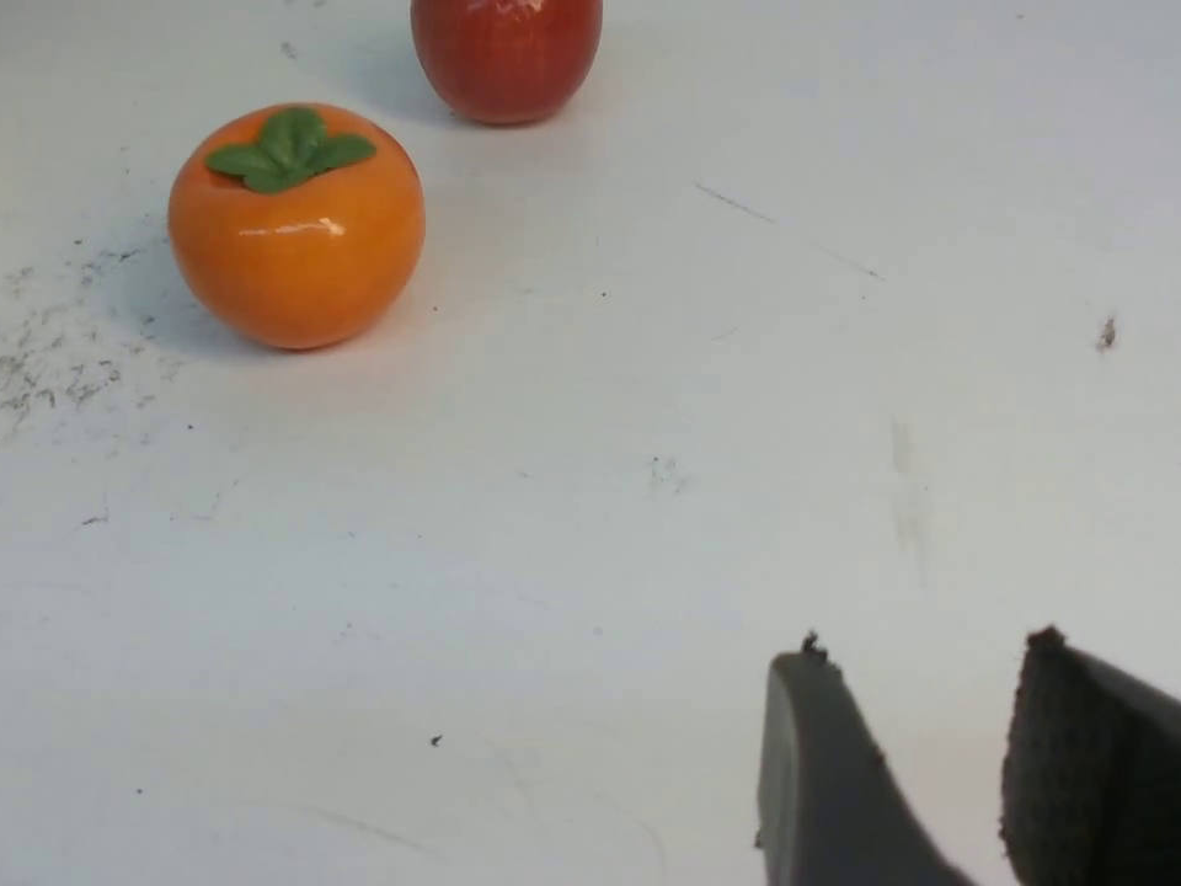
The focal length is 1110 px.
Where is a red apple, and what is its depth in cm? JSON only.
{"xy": [506, 57], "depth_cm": 44.4}
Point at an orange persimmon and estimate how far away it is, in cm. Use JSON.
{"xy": [298, 228], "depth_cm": 33.4}
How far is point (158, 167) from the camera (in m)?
0.485
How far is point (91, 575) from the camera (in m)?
0.307
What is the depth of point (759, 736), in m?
0.255
